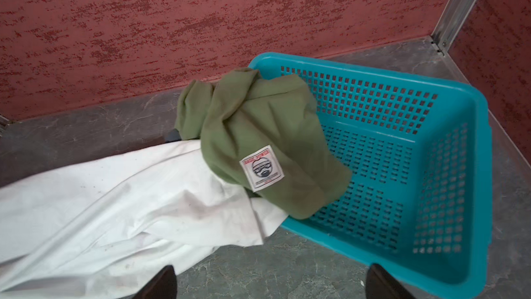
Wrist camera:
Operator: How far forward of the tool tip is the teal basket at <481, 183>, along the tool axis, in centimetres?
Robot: Approximately 13.0 cm.
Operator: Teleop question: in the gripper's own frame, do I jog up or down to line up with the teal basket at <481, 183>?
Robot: For pointing at the teal basket at <481, 183>, the required vertical shift in the gripper's own frame is down.
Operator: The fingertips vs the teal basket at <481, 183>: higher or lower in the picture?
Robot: In the picture, the fingertips appear lower than the teal basket at <481, 183>.
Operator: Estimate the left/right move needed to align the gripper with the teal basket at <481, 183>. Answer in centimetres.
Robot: Roughly 23.0 cm right for the teal basket at <481, 183>.
